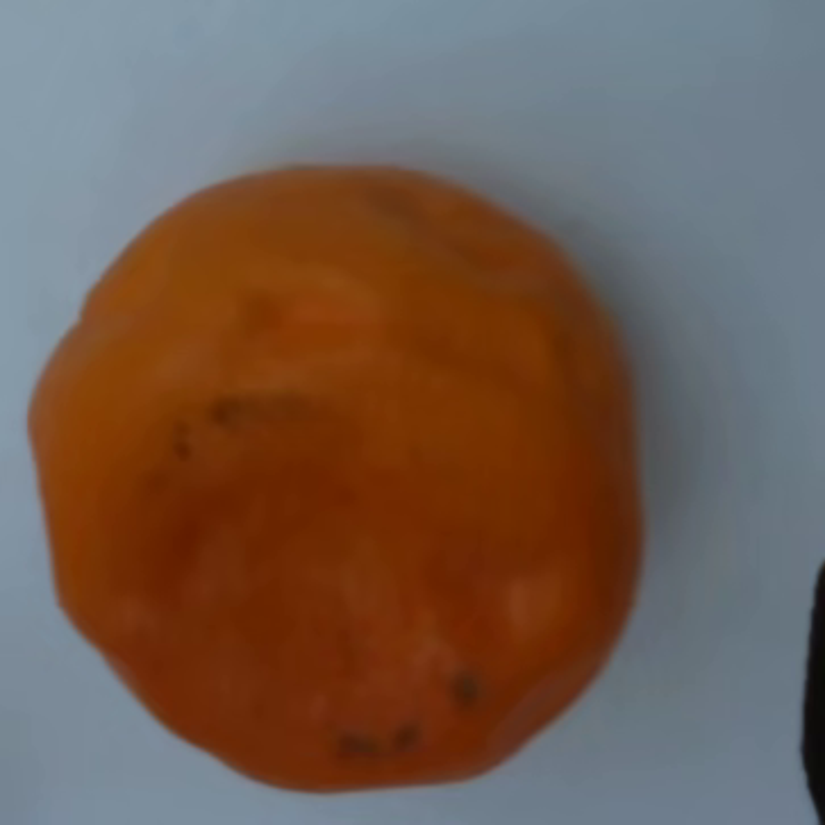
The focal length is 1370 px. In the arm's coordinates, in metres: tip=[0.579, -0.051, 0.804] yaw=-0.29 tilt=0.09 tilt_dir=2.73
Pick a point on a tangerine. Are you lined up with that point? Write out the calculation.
Tangerine: pixel (342, 473)
Going straight down, the gripper lands at: (383, 492)
Gap right in the picture ≈ -0.005 m
Gap up in the picture ≈ 0.002 m
Picture right, in the arm's axes = (cos(yaw), sin(yaw)) = (cos(-0.29), sin(-0.29)) = (0.958, -0.286)
Picture up, in the arm's axes = (-sin(yaw), cos(yaw)) = (0.286, 0.958)
Move = gap right × picture right + gap up × picture up = -0.005 × (0.958, -0.286) + 0.002 × (0.286, 0.958) = (-0.004, 0.003) m
Goal = tip + move = (0.579, -0.051) + (-0.004, 0.003) = (0.575, -0.048) m
Distance to move = √((-0.004)² + 0.003²) = 0.005 m
Lined up (within 0.02 m)? 0.005 < 0.02, so yes
